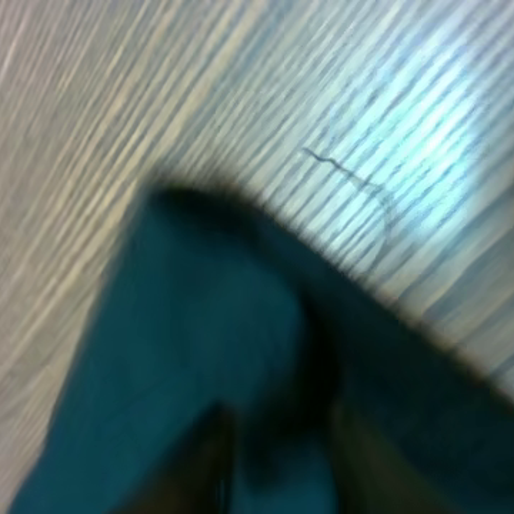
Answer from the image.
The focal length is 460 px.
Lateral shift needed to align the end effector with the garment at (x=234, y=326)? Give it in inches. 0.6 to the left
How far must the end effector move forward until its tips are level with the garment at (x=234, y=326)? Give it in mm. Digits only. 60
